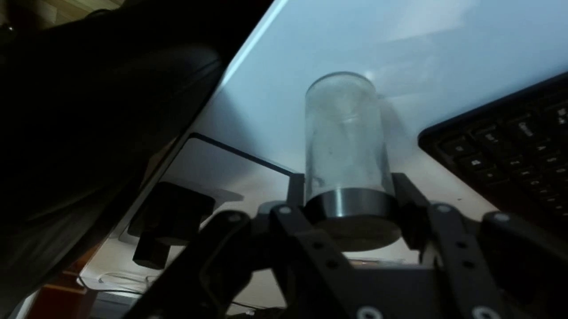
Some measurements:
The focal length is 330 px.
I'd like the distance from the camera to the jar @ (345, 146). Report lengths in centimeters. It's 16 cm away.
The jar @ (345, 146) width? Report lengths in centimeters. The jar @ (345, 146): about 4 cm.
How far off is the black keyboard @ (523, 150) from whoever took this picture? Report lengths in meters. Roughly 0.21 m from the viewpoint.
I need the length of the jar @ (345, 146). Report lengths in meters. I'd guess 0.10 m.
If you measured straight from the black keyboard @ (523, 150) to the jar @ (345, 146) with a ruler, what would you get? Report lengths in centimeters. That's roughly 14 cm.
